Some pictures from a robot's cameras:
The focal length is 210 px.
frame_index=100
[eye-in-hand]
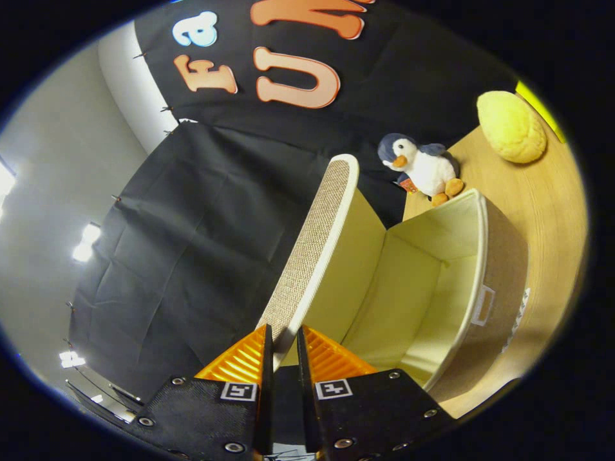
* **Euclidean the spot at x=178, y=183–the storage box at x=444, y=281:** 1.198 m.
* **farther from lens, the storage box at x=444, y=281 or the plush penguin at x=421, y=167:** The plush penguin.
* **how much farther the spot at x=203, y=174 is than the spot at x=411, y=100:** 0.517 m.
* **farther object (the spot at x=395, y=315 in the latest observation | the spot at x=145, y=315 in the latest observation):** The spot at x=145, y=315 in the latest observation.
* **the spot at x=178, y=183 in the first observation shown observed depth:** 0.948 m.
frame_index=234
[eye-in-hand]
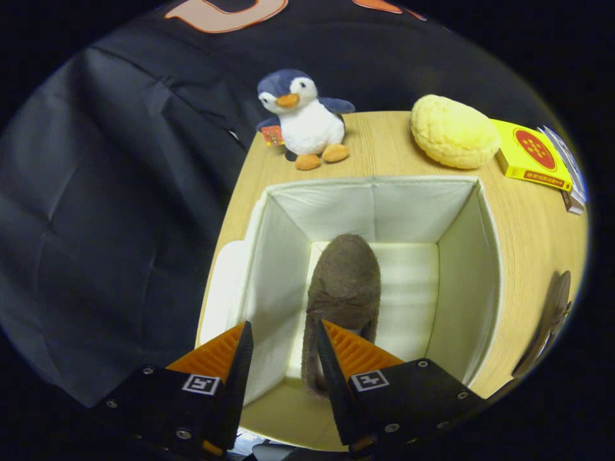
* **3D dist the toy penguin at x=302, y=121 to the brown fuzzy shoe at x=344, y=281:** 0.315 m.
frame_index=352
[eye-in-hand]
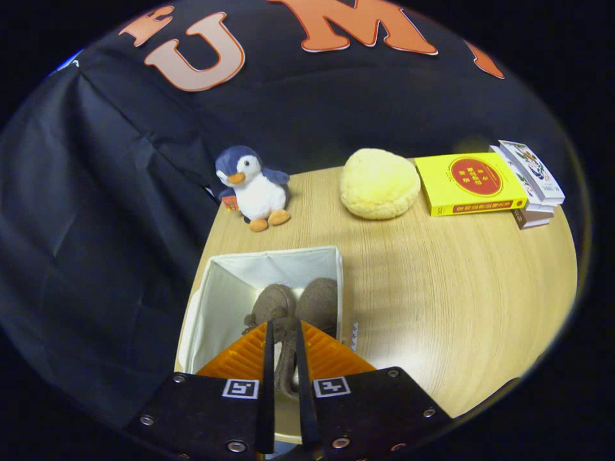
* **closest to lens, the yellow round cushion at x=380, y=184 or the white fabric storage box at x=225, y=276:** The white fabric storage box.
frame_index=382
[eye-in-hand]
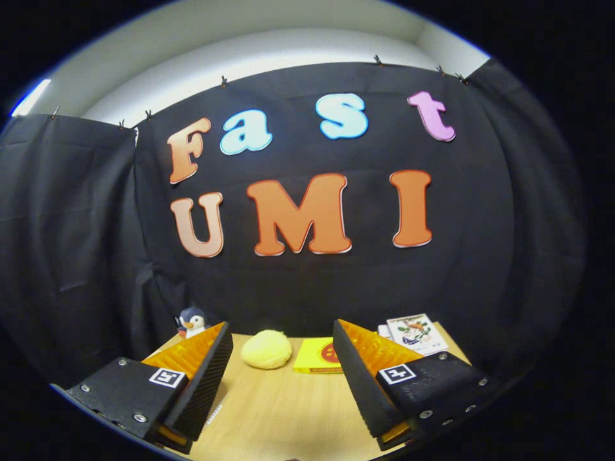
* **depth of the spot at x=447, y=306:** 0.673 m.
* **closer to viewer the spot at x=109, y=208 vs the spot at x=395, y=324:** The spot at x=395, y=324.
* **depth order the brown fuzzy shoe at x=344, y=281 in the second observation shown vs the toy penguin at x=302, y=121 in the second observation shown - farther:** The toy penguin.
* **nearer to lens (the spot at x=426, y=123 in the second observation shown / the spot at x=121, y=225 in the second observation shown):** The spot at x=426, y=123 in the second observation shown.
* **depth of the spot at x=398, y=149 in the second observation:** 0.379 m.
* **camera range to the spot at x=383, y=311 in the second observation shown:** 0.265 m.
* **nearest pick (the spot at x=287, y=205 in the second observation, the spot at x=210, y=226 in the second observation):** The spot at x=287, y=205 in the second observation.
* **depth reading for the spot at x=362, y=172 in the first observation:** 0.956 m.
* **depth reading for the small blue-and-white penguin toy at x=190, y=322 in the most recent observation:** 0.608 m.
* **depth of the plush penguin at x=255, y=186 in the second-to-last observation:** 0.465 m.
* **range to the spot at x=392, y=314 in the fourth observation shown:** 0.727 m.
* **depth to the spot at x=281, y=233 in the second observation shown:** 0.228 m.
